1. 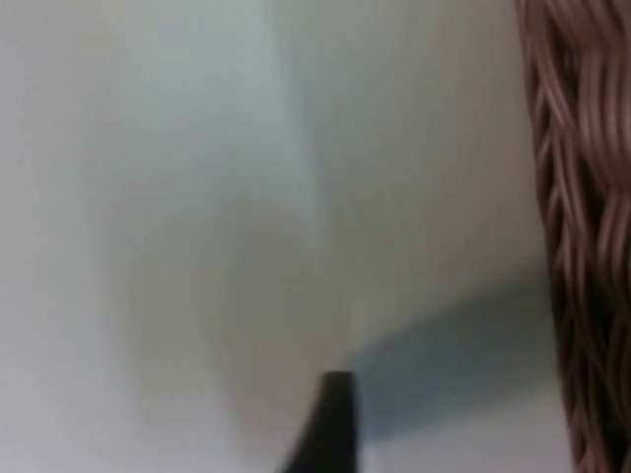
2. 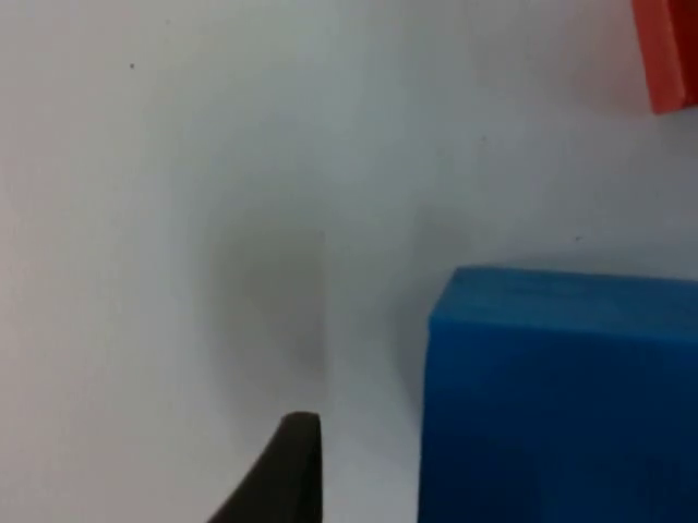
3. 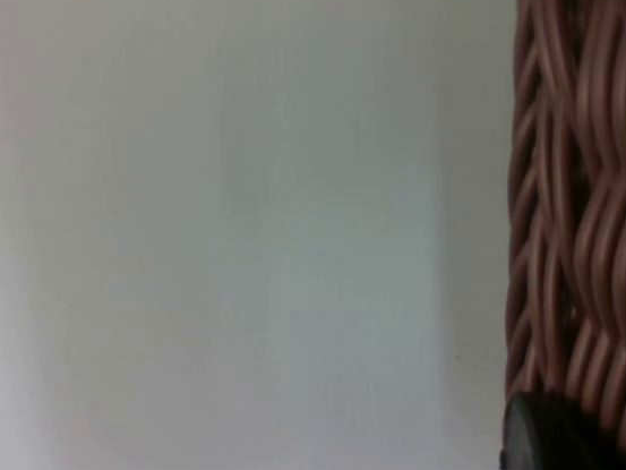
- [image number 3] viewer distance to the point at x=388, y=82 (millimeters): 240
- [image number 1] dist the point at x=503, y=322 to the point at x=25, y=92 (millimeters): 99
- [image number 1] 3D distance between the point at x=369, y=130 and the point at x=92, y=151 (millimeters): 48
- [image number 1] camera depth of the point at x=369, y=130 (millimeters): 112
